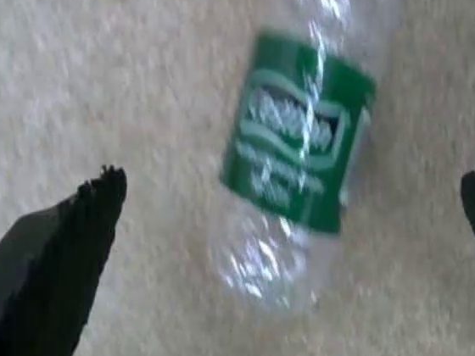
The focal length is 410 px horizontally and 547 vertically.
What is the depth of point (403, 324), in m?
0.219
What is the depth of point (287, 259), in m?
0.178
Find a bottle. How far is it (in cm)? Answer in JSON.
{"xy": [298, 134], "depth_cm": 17.2}
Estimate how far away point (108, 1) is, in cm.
27.7
